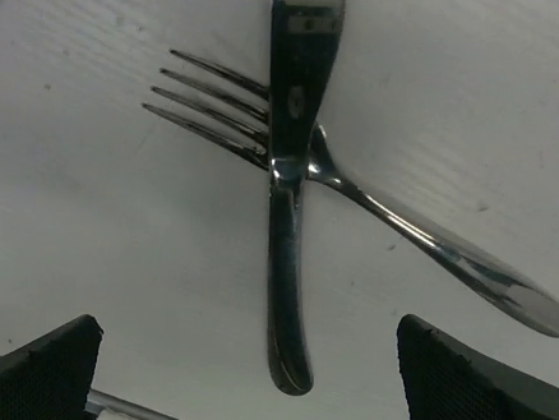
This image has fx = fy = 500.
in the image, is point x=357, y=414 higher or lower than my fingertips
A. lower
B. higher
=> A
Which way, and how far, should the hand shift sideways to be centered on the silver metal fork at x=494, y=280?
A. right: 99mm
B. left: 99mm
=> A
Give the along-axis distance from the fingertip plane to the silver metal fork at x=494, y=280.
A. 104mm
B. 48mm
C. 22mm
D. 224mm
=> B
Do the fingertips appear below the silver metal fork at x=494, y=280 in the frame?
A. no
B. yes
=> B
